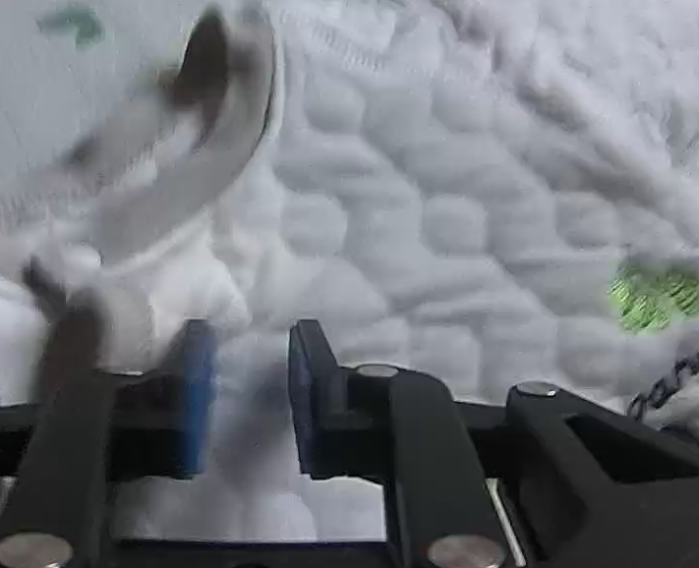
Q: In this picture, how far from the camera is the spot at pixel <366, 387>? Use cm. No need to be exact. Write numbers in words.
A: eleven centimetres
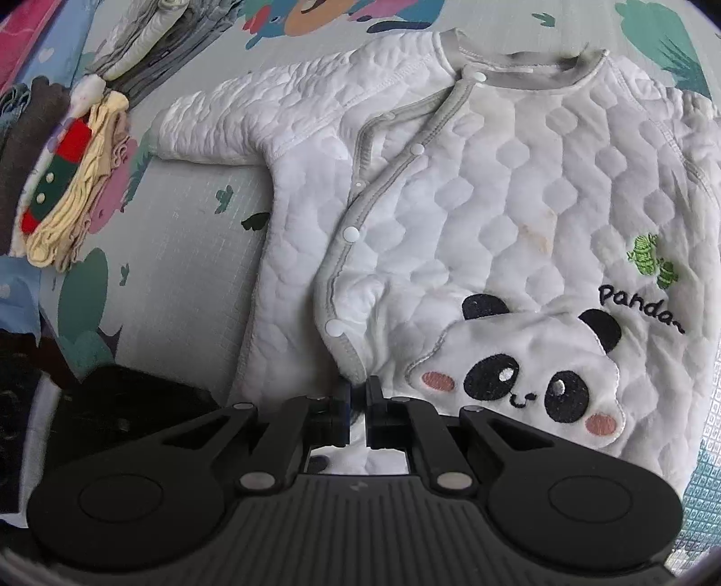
Q: In this picture, how far from the camera is the spot at pixel <394, 53>? Use cm. No need to be exact. Write numbers in words.
A: nineteen centimetres
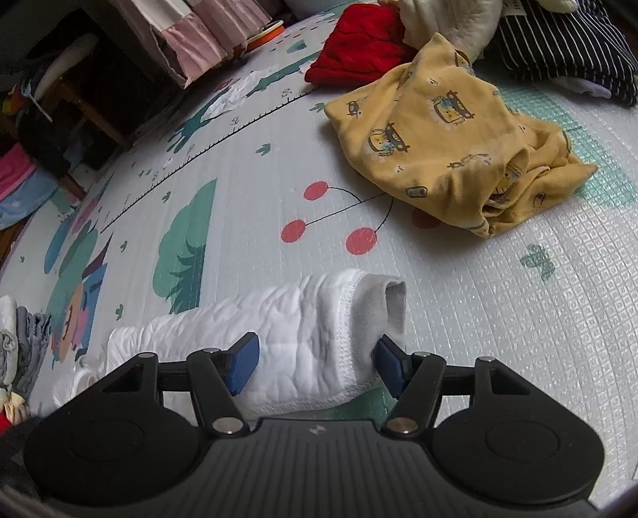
Q: In this picture, how far from the camera is the spot at pixel <513, 322>? Use cm. No need to be exact. Write numbers in words.
A: fifteen centimetres
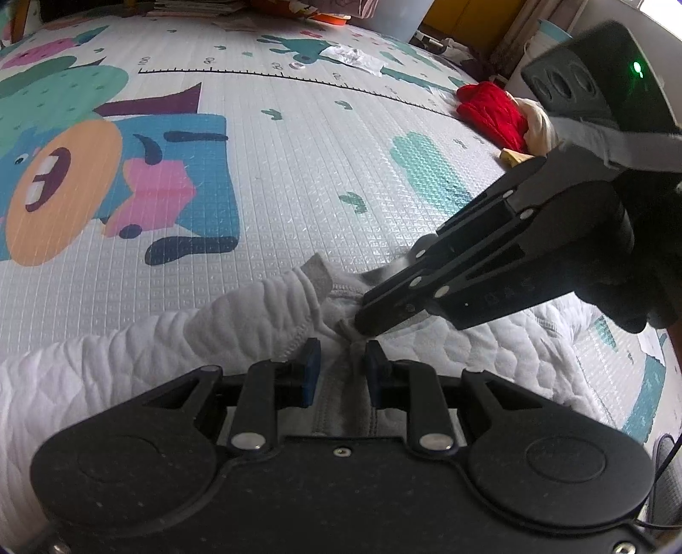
Q: In this picture, how far from the camera is the spot at pixel <233, 210>? Use cm. No need to be exact. Write numbers in words.
A: twenty-two centimetres
